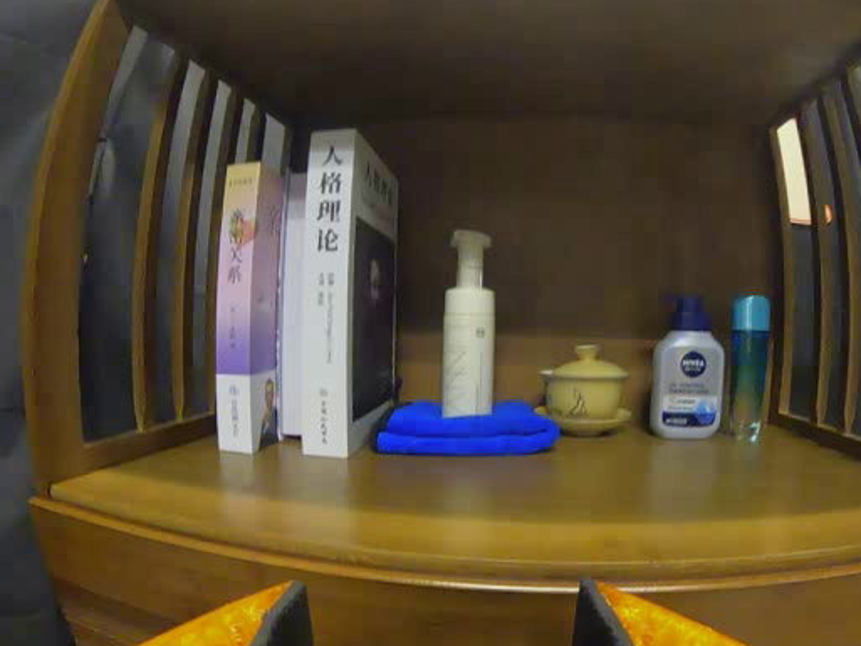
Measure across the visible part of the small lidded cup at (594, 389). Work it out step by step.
Physical size ≈ 7.0 cm
Edge pixels: (545, 392), (627, 388)
Size in pixels = √((627 − 545)² + (392 − 388)²) = 82 px
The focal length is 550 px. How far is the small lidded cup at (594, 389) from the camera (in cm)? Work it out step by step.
Depth = focal length × physical size ÷ size in pixels = 550 × 7.0 ÷ 82 = 47.0 cm
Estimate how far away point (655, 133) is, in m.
0.505
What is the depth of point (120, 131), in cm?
79.8
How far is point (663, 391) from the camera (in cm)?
44.3
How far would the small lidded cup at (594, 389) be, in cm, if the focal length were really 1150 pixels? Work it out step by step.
Depth = focal length × physical size ÷ size in pixels = 1150 × 7.0 ÷ 82 = 98.2 cm
